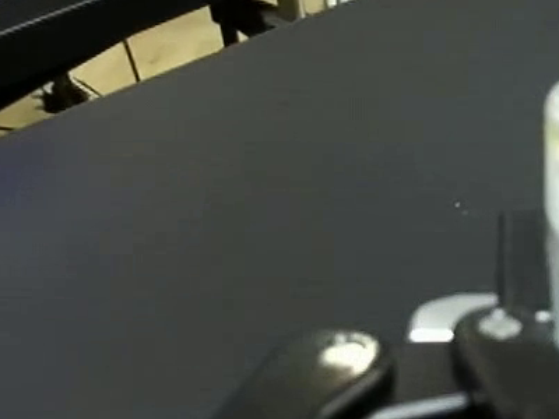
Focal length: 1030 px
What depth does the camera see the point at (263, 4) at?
Around 0.577 m.

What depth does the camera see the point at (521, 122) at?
Around 0.342 m.

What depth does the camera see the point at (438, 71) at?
Around 0.379 m.

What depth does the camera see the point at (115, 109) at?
Around 0.393 m.

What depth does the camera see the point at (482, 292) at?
Around 0.279 m.

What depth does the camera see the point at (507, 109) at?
Around 0.350 m.

